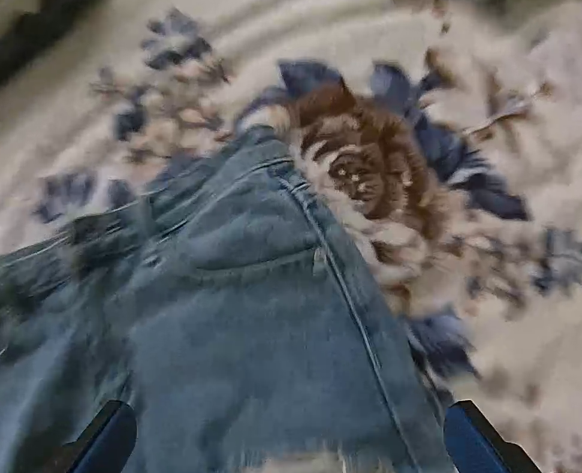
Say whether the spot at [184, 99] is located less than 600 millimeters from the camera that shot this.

yes

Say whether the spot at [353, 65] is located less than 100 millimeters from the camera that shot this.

no

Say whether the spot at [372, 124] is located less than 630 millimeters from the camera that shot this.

yes

